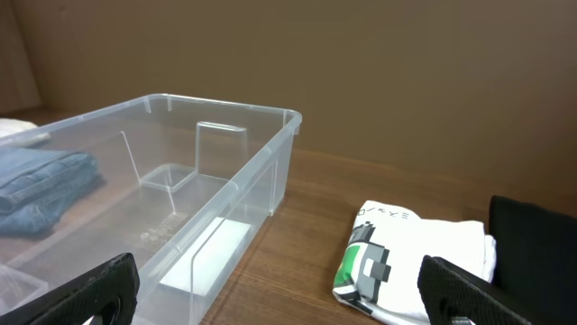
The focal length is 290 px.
To bring the container @ (x=178, y=198) to the middle of the view, should the image content be dragged left or right? Right
To reach the container @ (x=178, y=198) from the image centre, should the gripper move towards or away from the image's left edge? Towards
